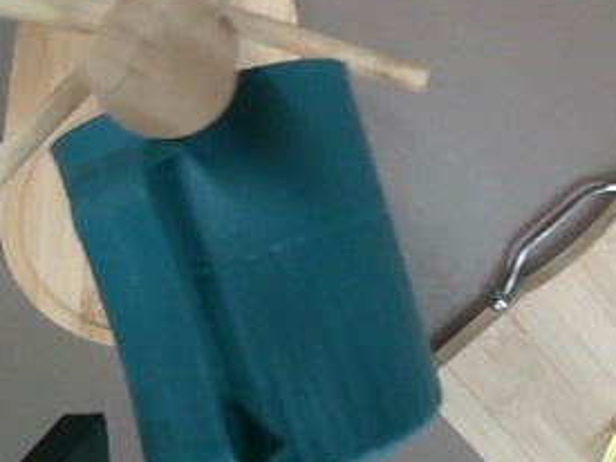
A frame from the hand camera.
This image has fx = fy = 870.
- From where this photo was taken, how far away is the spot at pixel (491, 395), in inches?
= 19.6
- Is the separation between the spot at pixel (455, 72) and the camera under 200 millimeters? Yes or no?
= no
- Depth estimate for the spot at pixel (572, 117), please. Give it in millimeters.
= 467
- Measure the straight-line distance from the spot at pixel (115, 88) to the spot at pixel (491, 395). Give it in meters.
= 0.395
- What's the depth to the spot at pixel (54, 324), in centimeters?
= 46.4
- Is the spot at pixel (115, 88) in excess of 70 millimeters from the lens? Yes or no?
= yes
